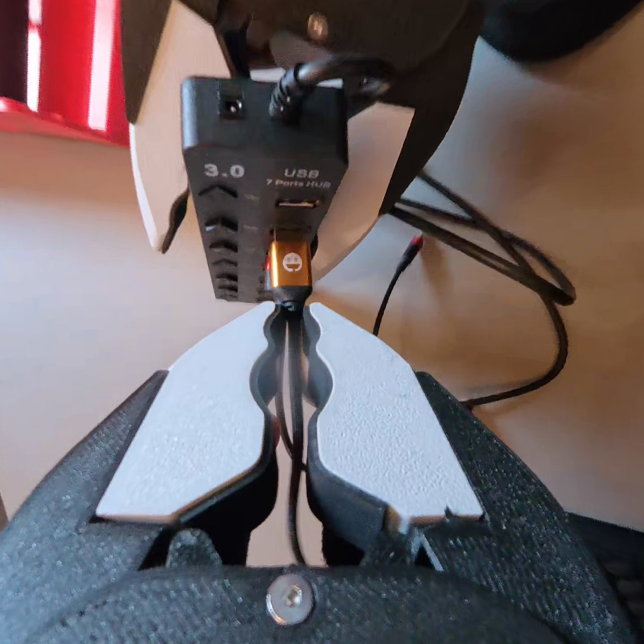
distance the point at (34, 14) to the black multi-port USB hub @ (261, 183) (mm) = 304
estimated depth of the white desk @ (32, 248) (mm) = 299
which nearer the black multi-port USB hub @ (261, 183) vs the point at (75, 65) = black multi-port USB hub @ (261, 183)
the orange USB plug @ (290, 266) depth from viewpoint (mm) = 137
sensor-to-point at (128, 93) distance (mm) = 123
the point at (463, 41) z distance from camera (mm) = 121
